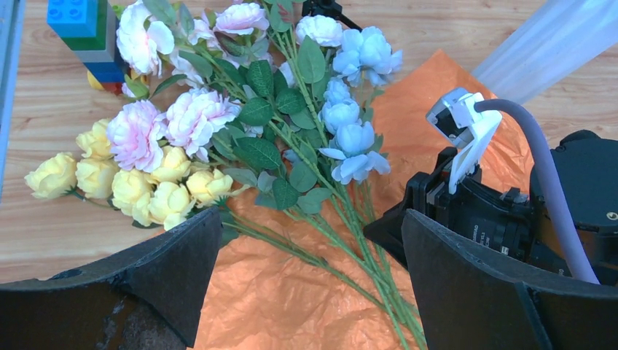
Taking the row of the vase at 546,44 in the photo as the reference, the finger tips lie below it.
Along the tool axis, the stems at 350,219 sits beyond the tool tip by 0.116 meters.
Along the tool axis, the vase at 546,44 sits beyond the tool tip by 0.246 meters.
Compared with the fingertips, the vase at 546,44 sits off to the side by 0.253 meters to the right.
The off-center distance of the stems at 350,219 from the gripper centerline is 0.043 meters to the right.
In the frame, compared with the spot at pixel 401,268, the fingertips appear higher.
